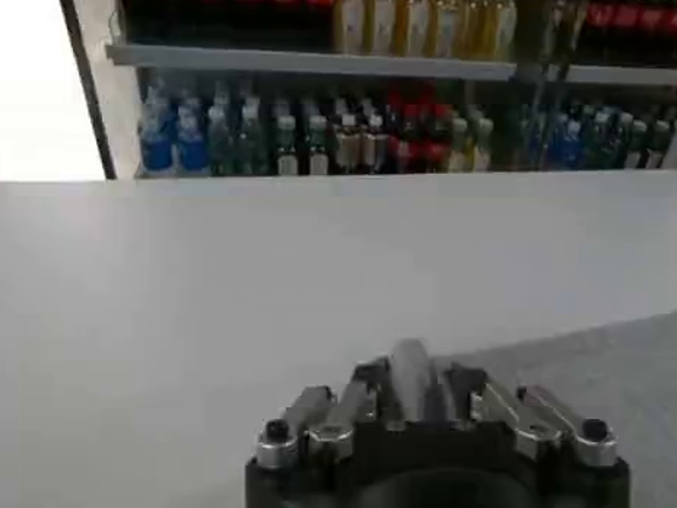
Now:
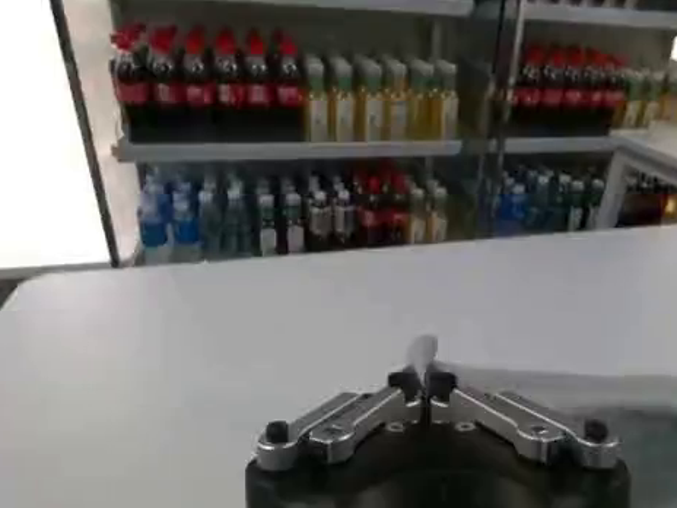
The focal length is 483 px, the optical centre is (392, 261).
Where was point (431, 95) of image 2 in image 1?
[485, 4]
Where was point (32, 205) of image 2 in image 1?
[22, 118]
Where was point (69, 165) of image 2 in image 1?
[62, 74]
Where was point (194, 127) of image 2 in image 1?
[204, 27]
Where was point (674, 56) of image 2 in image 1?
out of view
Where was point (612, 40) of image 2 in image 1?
out of view
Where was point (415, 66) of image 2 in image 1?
out of view
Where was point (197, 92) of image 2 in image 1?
out of view
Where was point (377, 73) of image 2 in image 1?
out of view
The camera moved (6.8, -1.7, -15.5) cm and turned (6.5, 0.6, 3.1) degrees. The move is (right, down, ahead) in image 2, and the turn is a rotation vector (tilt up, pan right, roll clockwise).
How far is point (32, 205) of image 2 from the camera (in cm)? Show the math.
In image 1: (22, 118)
Lens distortion: small
Corrected for the turn = (22, 118) rotated by (-6.5, -0.6, -3.1) degrees = (17, 195)
Disparity in x = 17 - 32 = -15 px
Pixels from centre = 17 - 392 = -375 px
Depth = (focal length * move right - pixels from centre * move ahead) / disparity = (483 * 6.8 - (-375) * (-15.5)) / (-15) = (3284.4 - 5812.5) / (-15) = -2528.1 / (-15) = 168.5 cm
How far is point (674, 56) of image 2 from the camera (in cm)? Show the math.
In image 1: out of view, so can't triangulate
Depth by eye: about 183.0 cm
